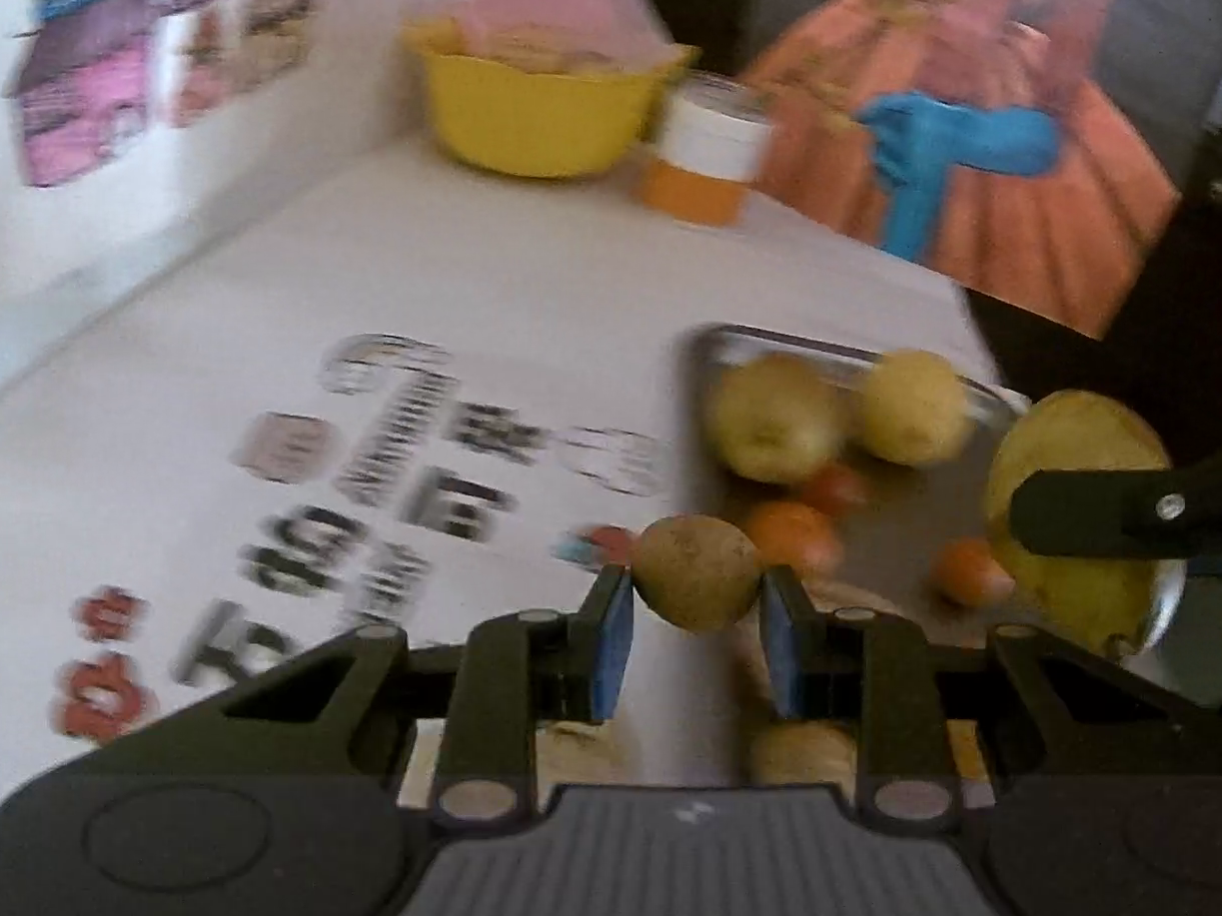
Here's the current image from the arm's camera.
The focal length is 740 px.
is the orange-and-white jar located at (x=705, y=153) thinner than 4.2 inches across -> Yes.
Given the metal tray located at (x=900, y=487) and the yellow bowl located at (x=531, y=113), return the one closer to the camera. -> metal tray
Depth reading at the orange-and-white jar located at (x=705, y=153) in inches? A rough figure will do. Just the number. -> 20
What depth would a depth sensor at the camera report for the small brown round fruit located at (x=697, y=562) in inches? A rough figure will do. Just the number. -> 6
